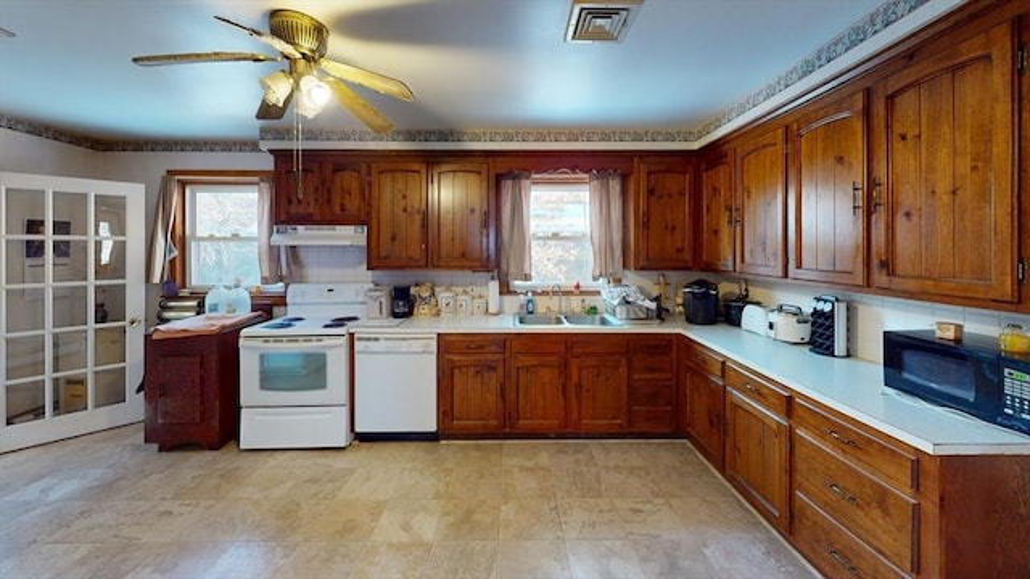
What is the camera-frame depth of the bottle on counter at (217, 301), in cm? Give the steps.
Opposite edges: (215, 285), (215, 314)
True size across the view: about 24.0 cm
Size in the image = 314 - 285 = 29 px
Focal length: about 500 px
Depth = focal length * true size / size in the image = 500 * 24.0 / 29 = 413.8 cm
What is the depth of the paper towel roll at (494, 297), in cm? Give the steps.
Opposite edges: (493, 279), (494, 314)
True size across the view: about 29.6 cm
Size in the image = sqrt((494 - 493)^2 + (314 - 279)^2) = 35 px
Depth = focal length * true size / size in the image = 500 * 29.6 / 35 = 422.9 cm
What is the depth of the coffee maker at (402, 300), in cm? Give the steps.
Opposite edges: (402, 285), (402, 318)
True size across the view: about 26.9 cm
Size in the image = 318 - 285 = 33 px
Depth = focal length * true size / size in the image = 500 * 26.9 / 33 = 407.6 cm
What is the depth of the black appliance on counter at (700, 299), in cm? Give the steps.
Opposite edges: (700, 278), (700, 325)
True size across the view: about 34.5 cm
Size in the image = 325 - 278 = 47 px
Depth = focal length * true size / size in the image = 500 * 34.5 / 47 = 367.0 cm
